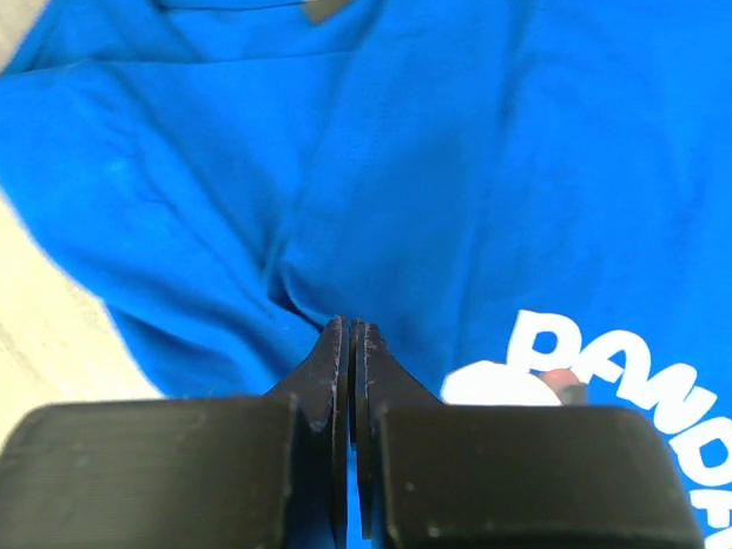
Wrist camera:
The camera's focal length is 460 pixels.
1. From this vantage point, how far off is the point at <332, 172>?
approx. 17.1 cm
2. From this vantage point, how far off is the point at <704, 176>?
approx. 17.9 cm
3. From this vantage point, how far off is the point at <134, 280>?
approx. 16.7 cm
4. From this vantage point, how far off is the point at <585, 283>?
approx. 18.5 cm
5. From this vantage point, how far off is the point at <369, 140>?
approx. 16.9 cm
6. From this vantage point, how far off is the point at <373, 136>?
approx. 16.9 cm
